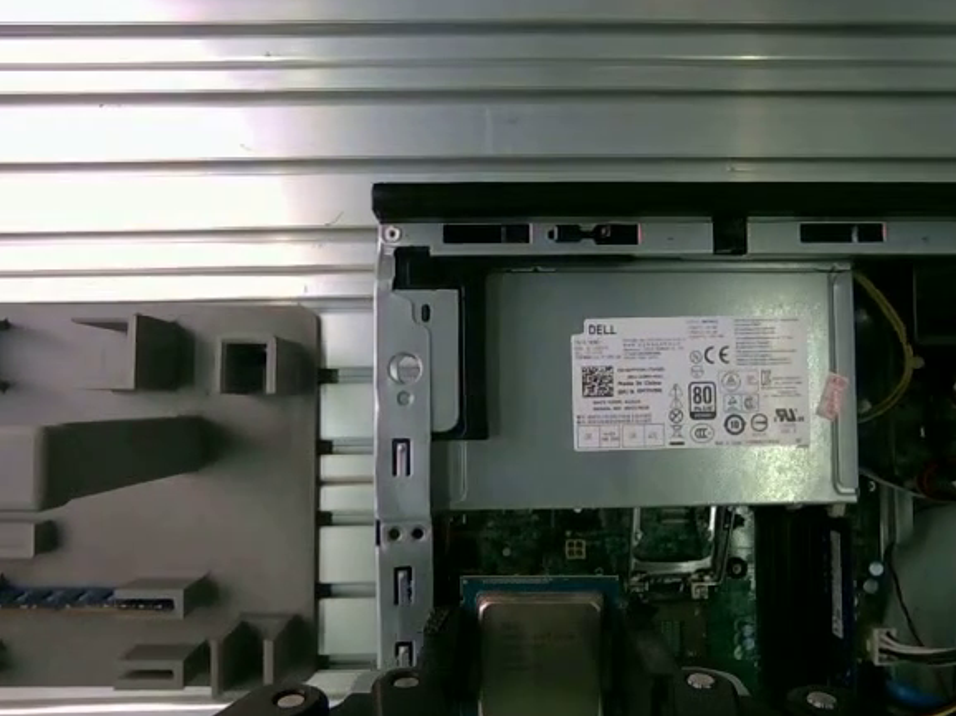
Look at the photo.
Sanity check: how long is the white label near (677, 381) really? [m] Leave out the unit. 0.077
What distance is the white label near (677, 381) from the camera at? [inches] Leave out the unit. 8.4
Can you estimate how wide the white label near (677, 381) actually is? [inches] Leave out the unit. 1.6
